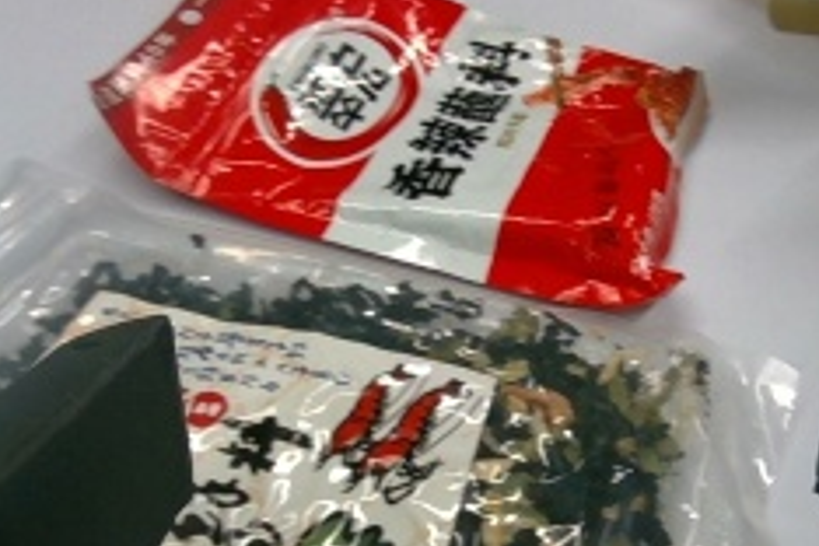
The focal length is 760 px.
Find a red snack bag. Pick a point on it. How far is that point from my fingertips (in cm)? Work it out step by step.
Where the fingertips would meet: pixel (492, 356), depth ≈ 10.8 cm
Red snack bag: pixel (390, 124), depth ≈ 29.8 cm
Forward = object depth − fingertip depth = 29.8 − 10.8 = 19.0 cm
Right of the fingertips ≈ -3.2 cm
Down from the fingertips ≈ -9.9 cm
Total distance = √(forward² + right² + down²) = √(19.0² + (-3.2)² + (-9.9)²) = 21.7 cm
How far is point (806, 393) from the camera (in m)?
0.240
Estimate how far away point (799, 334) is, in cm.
25.5
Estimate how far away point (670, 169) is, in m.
0.277
